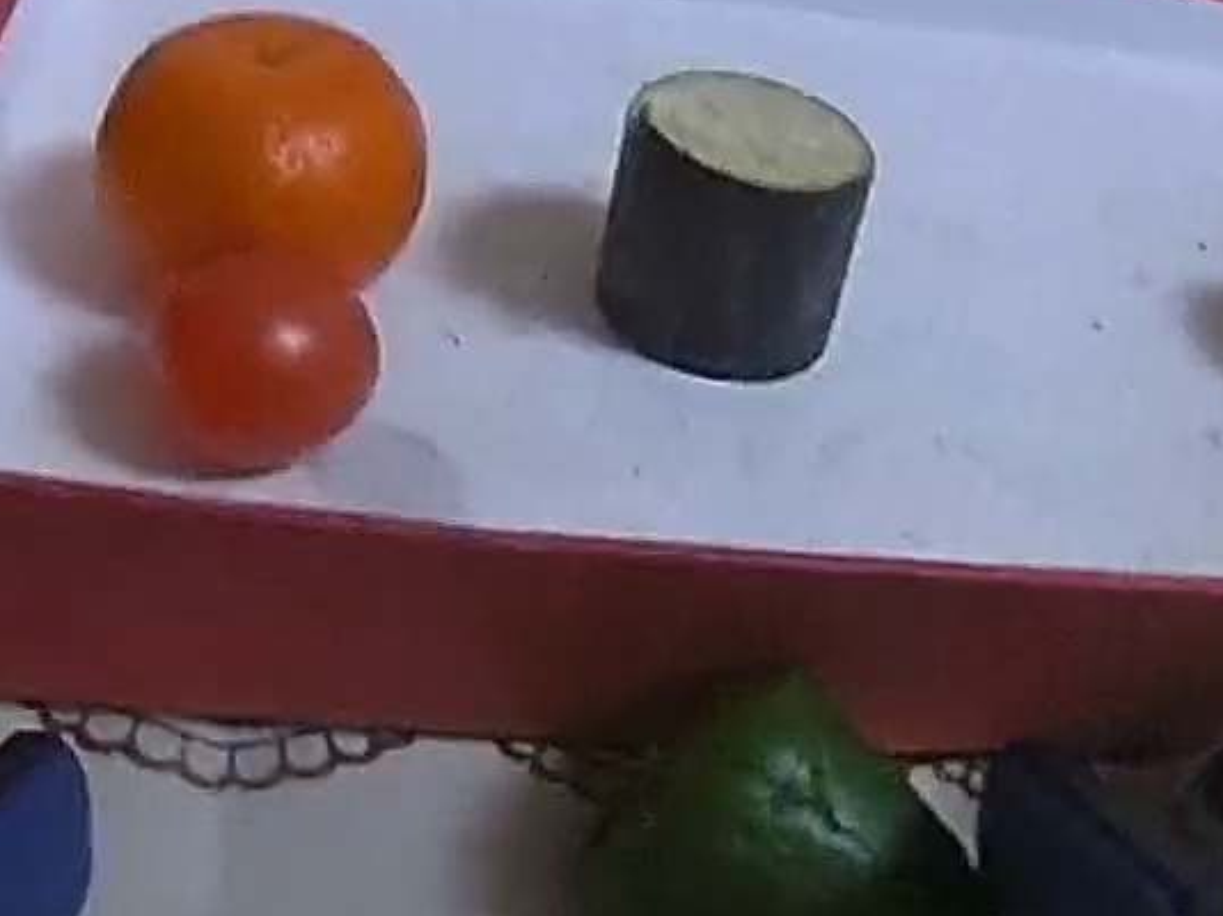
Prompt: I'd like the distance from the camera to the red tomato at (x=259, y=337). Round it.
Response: 0.19 m

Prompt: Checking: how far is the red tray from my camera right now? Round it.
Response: 0.22 m

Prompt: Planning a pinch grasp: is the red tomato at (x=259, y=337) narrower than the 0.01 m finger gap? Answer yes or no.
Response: no

